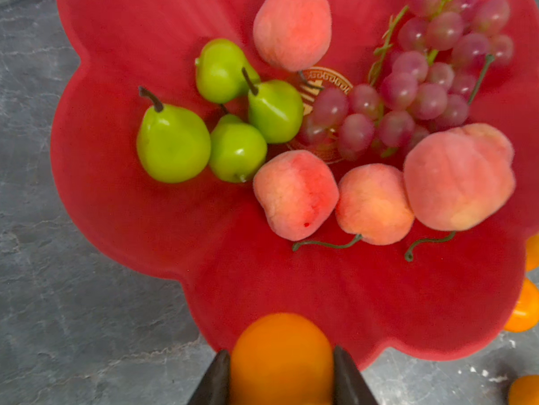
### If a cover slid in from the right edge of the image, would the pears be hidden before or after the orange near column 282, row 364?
after

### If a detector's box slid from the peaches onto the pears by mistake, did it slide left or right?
left

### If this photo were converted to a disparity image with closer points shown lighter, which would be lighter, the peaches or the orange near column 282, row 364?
the orange

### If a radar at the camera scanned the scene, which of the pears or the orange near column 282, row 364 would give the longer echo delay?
the pears

